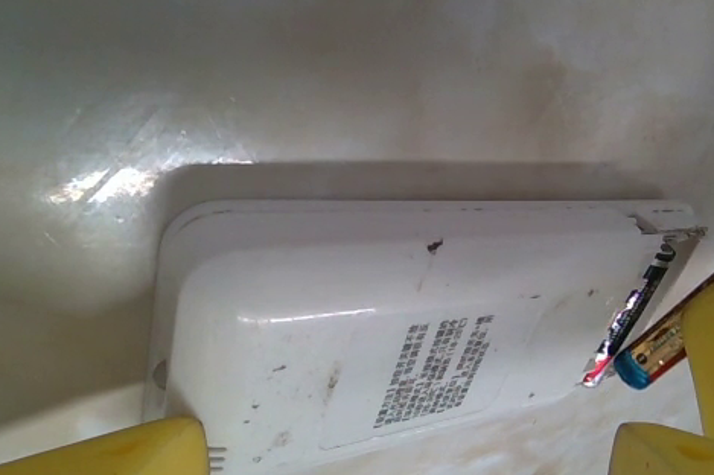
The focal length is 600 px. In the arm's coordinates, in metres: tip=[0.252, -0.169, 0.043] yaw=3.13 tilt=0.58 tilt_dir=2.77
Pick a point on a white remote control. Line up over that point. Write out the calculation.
White remote control: pixel (382, 317)
Going straight down, the gripper lands at: (368, 391)
Error right in the image ≈ 0.003 m
Error up in the image ≈ 0.016 m
Image right, in the arm's axes = (cos(yaw), sin(yaw)) = (cos(3.13), sin(3.13)) = (-1.000, 0.012)
Image up, in the arm's axes = (-sin(yaw), cos(yaw)) = (-0.012, -1.000)
Move = error right × image right + error up × image up = 0.003 × (-1.000, 0.012) + 0.016 × (-0.012, -1.000) = (-0.003, -0.016) m
New position = tip + move = (0.252, -0.169) + (-0.003, -0.016) = (0.249, -0.185) m
Distance to move = √((-0.003)² + (-0.016)²) = 0.016 m
Lined up before the move (within 0.02 m)? 0.016 < 0.02, so yes
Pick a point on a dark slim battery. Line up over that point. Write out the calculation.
Dark slim battery: pixel (629, 314)
Going straight down, the gripper lands at: (368, 391)
Error right in the image ≈ 0.068 m
Error up in the image ≈ -0.016 m (measured in the arm's xy plane; from this camera angle, the point appears above the landing spot)
Image right, in the arm's axes = (cos(yaw), sin(yaw)) = (cos(3.13), sin(3.13)) = (-1.000, 0.012)
Image up, in the arm's axes = (-sin(yaw), cos(yaw)) = (-0.012, -1.000)
Move = error right × image right + error up × image up = 0.068 × (-1.000, 0.012) + (-0.016) × (-0.012, -1.000) = (-0.068, 0.017) m
New position = tip + move = (0.252, -0.169) + (-0.068, 0.017) = (0.184, -0.152) m
Distance to move = √((-0.068)² + 0.017²) = 0.070 m
Lined up before the move (within 0.02 m)? 0.070 ≥ 0.02, so no
